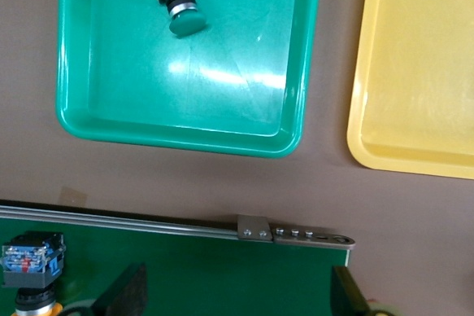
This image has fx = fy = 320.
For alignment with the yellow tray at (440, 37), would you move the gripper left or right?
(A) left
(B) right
B

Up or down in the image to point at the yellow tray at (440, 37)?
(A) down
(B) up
B

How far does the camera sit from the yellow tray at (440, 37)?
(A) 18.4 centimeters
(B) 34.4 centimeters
B

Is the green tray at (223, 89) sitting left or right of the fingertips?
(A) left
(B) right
A

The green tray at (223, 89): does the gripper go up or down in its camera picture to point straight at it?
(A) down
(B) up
B

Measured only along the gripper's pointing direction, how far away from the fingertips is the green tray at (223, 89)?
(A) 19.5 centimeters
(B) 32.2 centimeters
A

